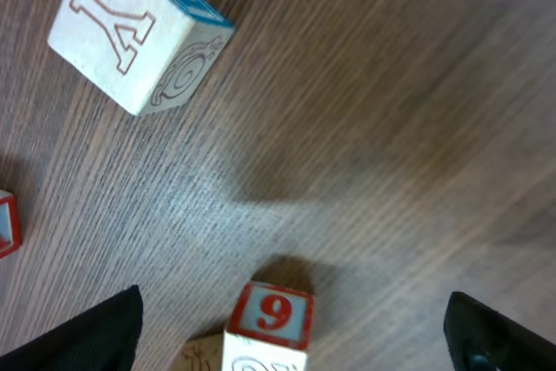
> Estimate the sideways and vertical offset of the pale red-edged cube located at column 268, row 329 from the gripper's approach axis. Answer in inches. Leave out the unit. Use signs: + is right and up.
-0.3, -0.9
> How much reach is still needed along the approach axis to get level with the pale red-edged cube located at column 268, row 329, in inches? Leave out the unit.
0.5
